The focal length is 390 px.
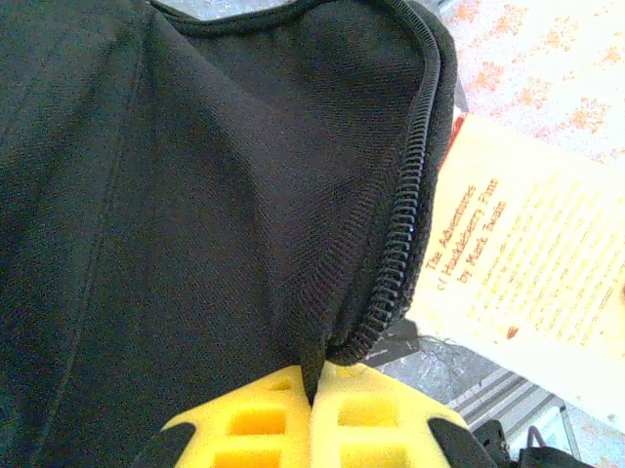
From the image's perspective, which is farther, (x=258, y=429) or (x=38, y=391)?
(x=38, y=391)

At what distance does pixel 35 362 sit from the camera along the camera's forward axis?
147 mm

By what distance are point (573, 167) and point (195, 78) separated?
0.187m

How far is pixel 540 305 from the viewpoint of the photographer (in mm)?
183

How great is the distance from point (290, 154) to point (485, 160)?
0.325 feet

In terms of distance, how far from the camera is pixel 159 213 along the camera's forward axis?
6.90 inches

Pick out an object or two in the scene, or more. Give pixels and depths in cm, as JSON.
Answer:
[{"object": "zip", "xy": [399, 255], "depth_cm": 8.6}]

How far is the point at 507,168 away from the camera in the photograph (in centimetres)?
18.8

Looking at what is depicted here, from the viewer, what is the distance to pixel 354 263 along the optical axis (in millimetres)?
91

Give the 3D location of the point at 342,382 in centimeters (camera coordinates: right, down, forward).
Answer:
(0.7, 3.0, 7.8)

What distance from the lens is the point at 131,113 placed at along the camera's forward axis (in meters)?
0.185

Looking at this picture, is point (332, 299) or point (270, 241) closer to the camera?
point (332, 299)

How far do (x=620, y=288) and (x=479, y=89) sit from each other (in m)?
0.657

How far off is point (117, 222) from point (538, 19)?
75.7 centimetres

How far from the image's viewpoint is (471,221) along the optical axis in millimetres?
192

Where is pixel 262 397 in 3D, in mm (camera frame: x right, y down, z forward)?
(-9, 31, 73)

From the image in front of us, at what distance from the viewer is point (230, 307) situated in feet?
0.491

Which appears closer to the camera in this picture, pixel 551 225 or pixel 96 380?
pixel 96 380
